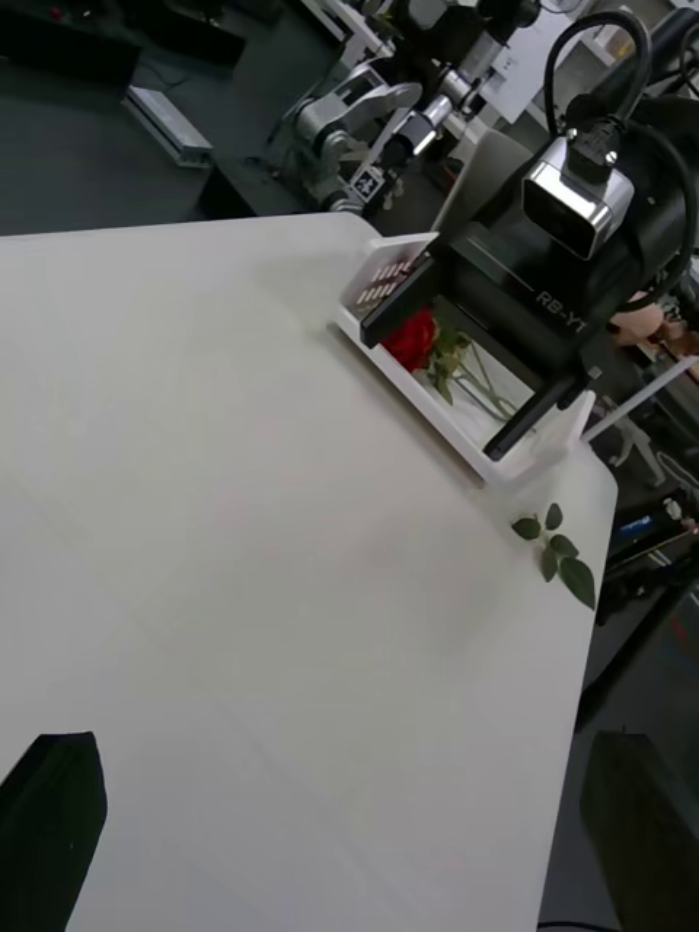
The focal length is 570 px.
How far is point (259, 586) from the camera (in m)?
0.461
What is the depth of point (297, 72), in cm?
436.4
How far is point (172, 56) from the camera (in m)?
3.099
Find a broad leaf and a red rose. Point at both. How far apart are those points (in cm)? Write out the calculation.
Broad leaf: at (578, 577), depth ≈ 75.5 cm
Red rose: at (411, 344), depth ≈ 77.9 cm
Difference across the image ≈ 38.3 cm
Depth difference = 77.9 - 75.5 = 2.4 cm
Total distance = √(difference across the image² + depth difference²) = √(38.3² + 2.4²) = 38.4 cm
